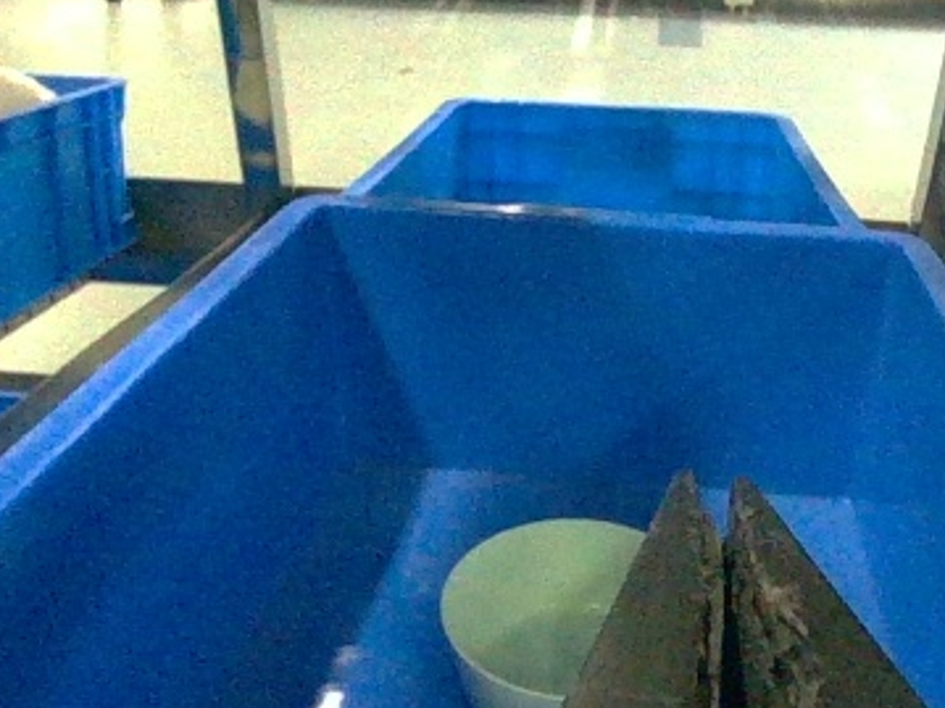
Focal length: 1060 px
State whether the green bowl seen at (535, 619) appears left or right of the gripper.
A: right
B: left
B
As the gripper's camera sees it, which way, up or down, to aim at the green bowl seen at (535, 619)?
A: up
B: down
B
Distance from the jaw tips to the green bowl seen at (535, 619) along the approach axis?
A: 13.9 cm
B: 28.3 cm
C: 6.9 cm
B
